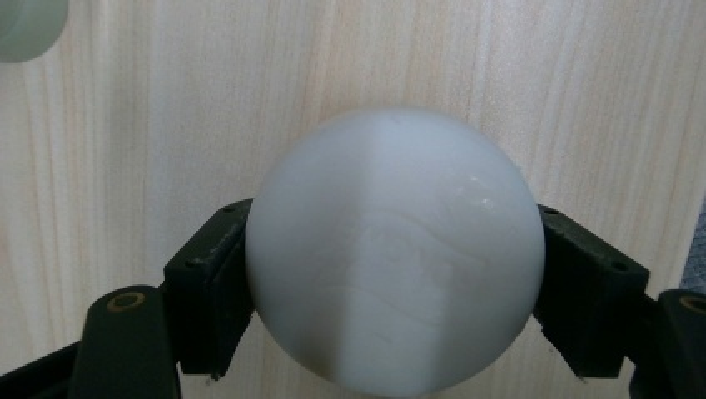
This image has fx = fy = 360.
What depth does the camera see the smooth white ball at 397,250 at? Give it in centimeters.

6.8

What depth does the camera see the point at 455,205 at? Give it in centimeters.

6.7

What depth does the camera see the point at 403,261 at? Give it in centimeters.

6.8

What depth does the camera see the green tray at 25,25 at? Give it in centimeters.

10.4

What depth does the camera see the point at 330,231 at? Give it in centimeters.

6.9

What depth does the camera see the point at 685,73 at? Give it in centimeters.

11.5

